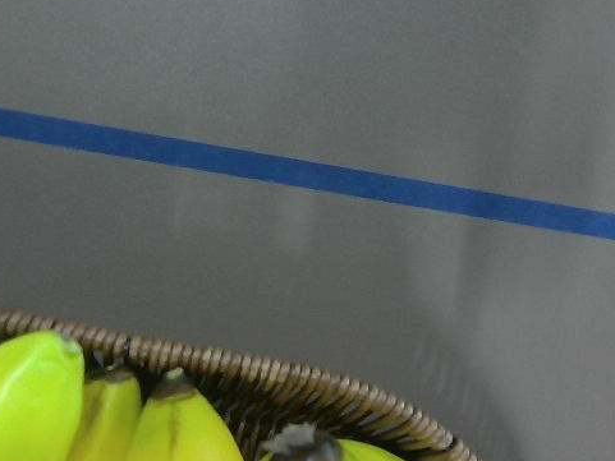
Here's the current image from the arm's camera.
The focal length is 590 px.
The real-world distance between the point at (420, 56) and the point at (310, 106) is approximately 4.5 cm.
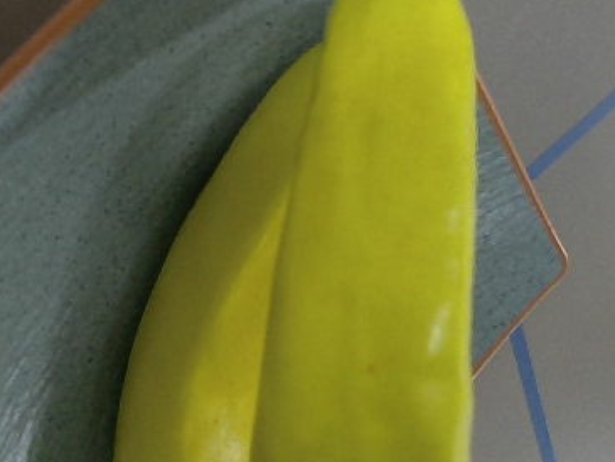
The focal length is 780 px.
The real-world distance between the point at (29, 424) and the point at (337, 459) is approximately 11.1 cm.
